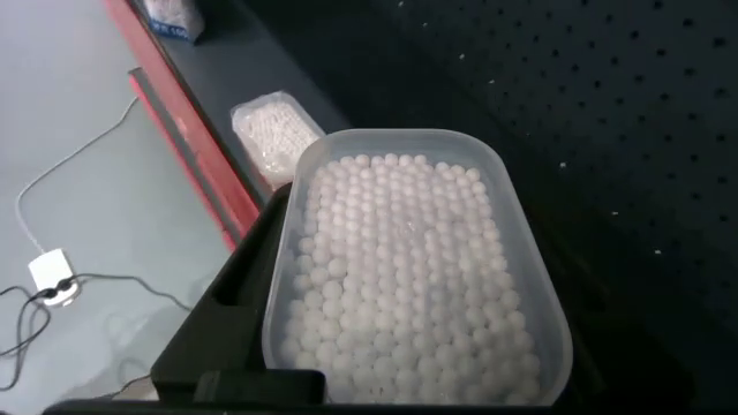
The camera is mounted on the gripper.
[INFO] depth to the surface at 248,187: 40.3 cm.
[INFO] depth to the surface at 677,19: 27.2 cm.
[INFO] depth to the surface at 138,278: 123.8 cm.
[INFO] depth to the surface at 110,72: 163.6 cm.
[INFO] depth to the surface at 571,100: 37.0 cm.
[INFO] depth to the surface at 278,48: 51.3 cm.
